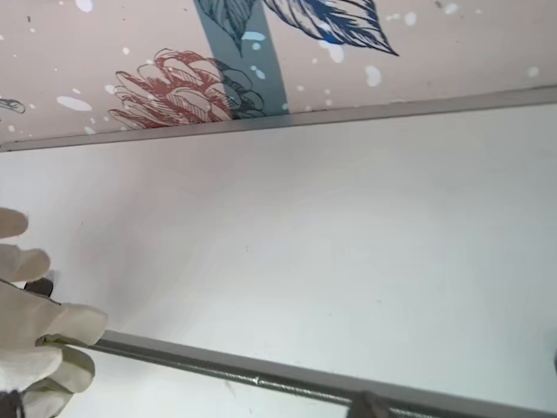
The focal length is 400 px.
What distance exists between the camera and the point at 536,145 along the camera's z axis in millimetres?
486

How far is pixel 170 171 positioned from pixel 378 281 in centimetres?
30.6

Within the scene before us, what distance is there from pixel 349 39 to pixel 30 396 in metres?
0.482

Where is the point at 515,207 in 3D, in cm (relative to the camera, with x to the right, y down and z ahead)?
(21.7, -0.4, 45.9)

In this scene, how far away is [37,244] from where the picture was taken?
564 mm

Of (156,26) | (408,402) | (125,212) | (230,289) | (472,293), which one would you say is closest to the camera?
(408,402)

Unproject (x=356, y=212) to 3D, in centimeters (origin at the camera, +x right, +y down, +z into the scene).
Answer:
(8.0, 0.2, 48.8)

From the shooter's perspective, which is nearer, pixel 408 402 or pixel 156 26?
pixel 408 402

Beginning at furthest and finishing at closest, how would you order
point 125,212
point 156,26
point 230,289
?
point 125,212 → point 156,26 → point 230,289

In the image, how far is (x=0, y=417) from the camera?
8.0 cm

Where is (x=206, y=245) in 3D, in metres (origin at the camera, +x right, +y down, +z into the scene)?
(-0.093, 0.042, 0.506)

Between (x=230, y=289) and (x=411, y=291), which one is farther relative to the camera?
(x=230, y=289)

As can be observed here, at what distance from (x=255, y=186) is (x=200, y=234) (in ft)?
0.301

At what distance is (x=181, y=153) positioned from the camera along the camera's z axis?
588 millimetres

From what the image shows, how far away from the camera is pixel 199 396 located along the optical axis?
1.382 feet

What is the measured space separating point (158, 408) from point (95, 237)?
241 millimetres

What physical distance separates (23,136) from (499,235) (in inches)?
30.65

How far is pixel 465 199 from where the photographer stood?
47.2cm

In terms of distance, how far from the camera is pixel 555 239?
438mm

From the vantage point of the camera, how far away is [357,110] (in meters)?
0.573

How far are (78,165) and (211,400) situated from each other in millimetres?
422

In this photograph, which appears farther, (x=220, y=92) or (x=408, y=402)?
(x=220, y=92)

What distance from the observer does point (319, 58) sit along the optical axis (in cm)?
54.4
